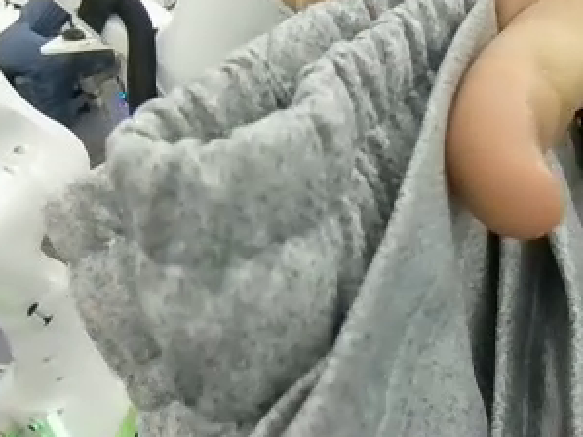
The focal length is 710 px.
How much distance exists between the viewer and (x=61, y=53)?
238.7 centimetres

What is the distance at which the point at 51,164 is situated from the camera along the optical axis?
72.9cm

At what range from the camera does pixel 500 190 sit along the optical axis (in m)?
0.106

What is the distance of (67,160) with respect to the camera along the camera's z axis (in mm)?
747

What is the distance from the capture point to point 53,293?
2.360 ft

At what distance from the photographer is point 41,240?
703mm
